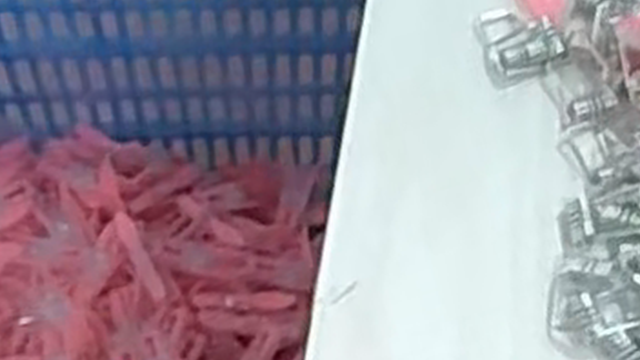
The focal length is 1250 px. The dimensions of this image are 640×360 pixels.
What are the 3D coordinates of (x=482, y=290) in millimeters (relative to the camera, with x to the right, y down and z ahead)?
(45, 30, 341)

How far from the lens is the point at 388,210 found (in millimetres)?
354

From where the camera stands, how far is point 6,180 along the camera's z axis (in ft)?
3.388

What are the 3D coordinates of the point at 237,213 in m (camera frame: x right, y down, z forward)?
(-0.070, 0.029, 1.064)

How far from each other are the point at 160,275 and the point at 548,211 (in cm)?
65.3

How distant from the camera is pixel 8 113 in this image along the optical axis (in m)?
1.049

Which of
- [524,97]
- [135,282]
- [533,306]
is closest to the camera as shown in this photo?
[533,306]

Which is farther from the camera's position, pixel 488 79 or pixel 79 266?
pixel 79 266

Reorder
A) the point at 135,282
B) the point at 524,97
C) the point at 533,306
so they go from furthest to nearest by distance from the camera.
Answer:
1. the point at 135,282
2. the point at 524,97
3. the point at 533,306

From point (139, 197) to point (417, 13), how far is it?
688 millimetres

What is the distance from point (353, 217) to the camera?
0.351 metres

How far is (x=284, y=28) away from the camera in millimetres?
978

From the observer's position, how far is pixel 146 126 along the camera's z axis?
108.7 cm

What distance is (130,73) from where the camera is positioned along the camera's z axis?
1.022m

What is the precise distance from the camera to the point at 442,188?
0.359m

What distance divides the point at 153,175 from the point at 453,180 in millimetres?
728

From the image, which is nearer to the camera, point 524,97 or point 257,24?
point 524,97

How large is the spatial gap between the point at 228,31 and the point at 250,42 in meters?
0.022

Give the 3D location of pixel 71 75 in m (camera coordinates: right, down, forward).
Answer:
(-0.200, -0.084, 1.020)

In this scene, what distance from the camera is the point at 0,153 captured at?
104.7cm

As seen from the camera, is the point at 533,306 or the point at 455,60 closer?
the point at 533,306

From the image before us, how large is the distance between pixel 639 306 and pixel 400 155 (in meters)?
0.081

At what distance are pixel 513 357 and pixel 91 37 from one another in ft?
2.310
